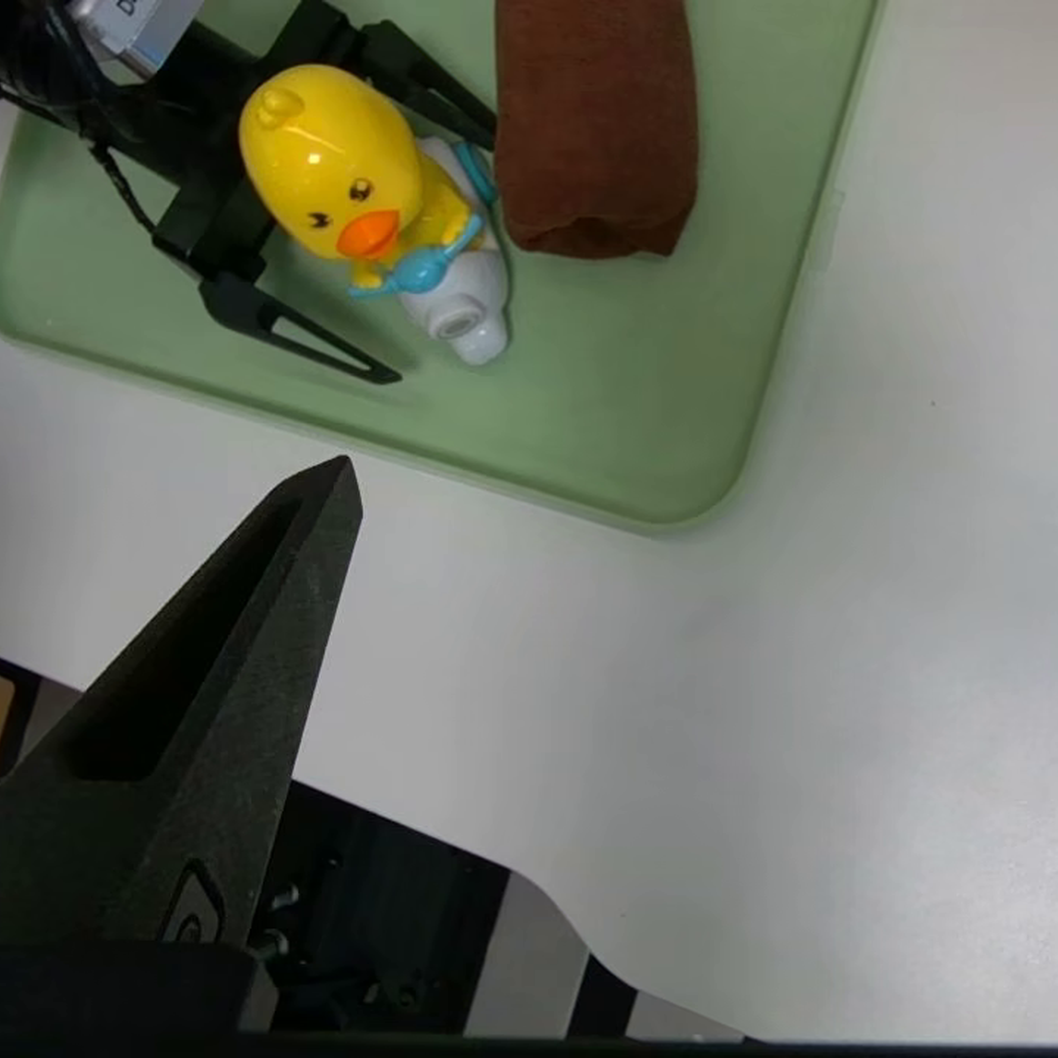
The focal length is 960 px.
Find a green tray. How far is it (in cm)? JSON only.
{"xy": [598, 423], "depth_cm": 37.5}
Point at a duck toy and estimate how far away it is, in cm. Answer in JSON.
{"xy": [375, 193], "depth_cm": 29.7}
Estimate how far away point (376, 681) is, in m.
0.39
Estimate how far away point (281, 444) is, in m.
0.41
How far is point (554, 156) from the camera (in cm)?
31.8
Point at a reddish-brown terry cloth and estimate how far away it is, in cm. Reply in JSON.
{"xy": [598, 105], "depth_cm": 31.8}
